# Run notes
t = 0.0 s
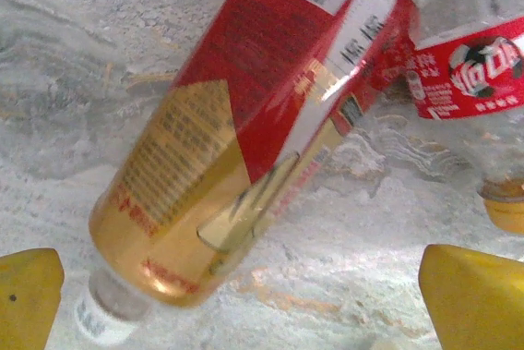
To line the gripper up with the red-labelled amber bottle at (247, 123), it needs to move 0.3 centimetres right.
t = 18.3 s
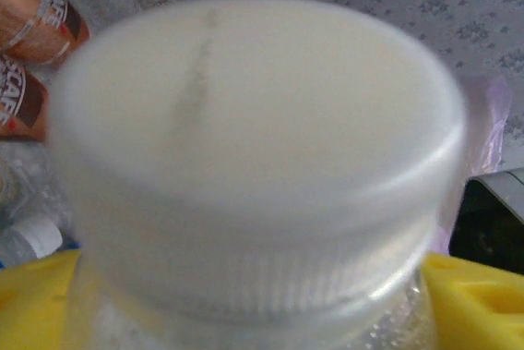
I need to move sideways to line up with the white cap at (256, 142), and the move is 0.3 centimetres right.
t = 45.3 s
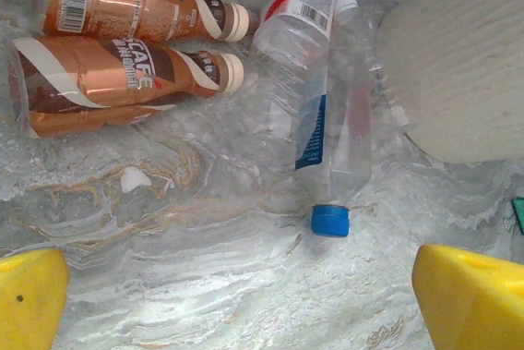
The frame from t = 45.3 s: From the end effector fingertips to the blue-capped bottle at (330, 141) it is 22.5 centimetres.
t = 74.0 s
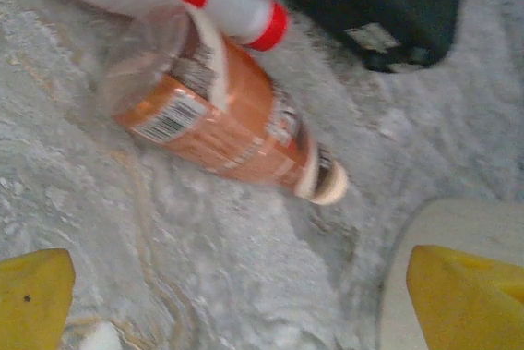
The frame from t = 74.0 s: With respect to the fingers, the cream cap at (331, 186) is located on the right.
